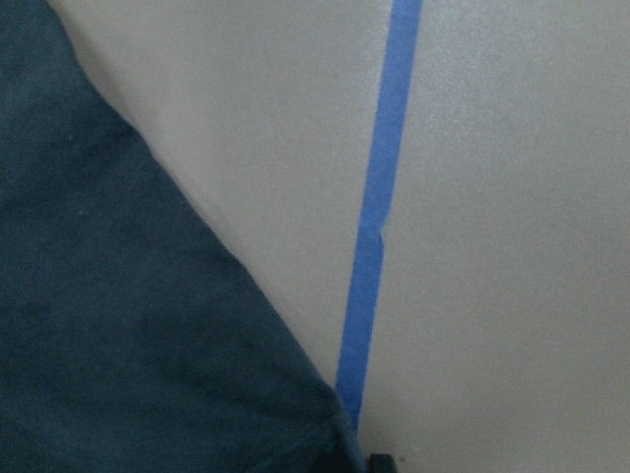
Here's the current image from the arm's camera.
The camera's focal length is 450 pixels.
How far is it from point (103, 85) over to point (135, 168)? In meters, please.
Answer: 0.034
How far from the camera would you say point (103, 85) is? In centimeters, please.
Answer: 16.9
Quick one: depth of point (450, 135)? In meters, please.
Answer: 0.159
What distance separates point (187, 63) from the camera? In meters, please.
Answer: 0.167
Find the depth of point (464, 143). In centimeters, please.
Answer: 15.9
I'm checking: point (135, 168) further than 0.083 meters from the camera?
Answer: Yes
